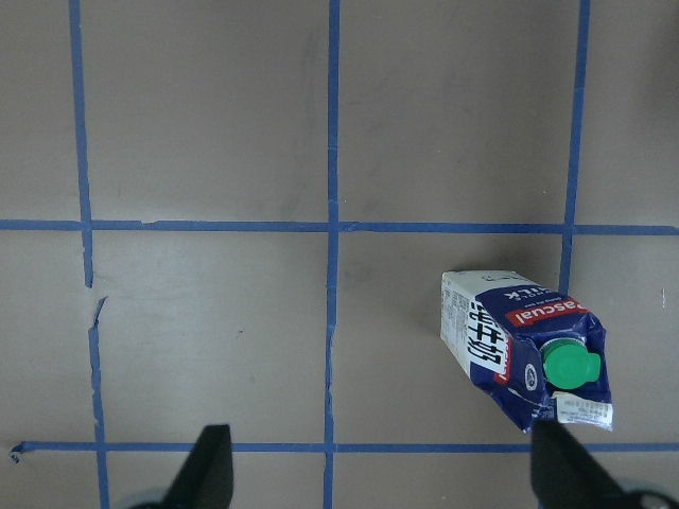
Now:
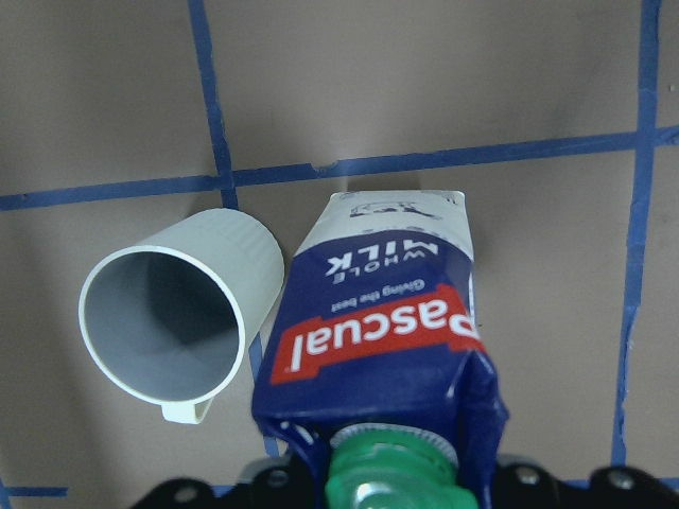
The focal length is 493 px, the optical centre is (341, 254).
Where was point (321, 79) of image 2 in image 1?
[150, 172]
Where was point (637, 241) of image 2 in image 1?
[331, 285]
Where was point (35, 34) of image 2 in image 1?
out of view
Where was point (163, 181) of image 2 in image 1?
[45, 222]
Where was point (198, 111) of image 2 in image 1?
[73, 182]
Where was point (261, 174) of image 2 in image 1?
[109, 224]
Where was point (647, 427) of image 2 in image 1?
[345, 407]
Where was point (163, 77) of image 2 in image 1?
[53, 160]
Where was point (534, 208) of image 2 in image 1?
[272, 260]
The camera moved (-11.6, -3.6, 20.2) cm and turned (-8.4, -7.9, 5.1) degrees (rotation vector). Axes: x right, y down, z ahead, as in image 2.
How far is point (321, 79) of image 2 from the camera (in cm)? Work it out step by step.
In image 1: (150, 172)
Lens distortion: small
With the camera's turn undone = (150, 172) rotated by (8.4, 7.9, -5.1) degrees = (210, 115)
Shift in x = 210 - 321 = -111 px
Pixels from centre = 210 - 341 = -131 px
Depth = (focal length · move right - pixels from centre · move ahead) / shift = (493 · (-11.6) - (-131) · 20.2) / (-111) = (-5718.8 - (-2646.2)) / (-111) = -3072.6 / (-111) = 27.7 cm
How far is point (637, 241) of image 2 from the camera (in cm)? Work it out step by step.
In image 1: (331, 285)
Lens distortion: small
With the camera's turn undone = (331, 285) rotated by (8.4, 7.9, -5.1) degrees = (399, 210)
Shift in x = 399 - 637 = -238 px
Pixels from centre = 399 - 341 = 58 px
Depth = (focal length · move right - pixels from centre · move ahead) / shift = (493 · (-11.6) - 58 · 20.2) / (-238) = (-5718.8 - 1171.6) / (-238) = -6890.4 / (-238) = 29.0 cm
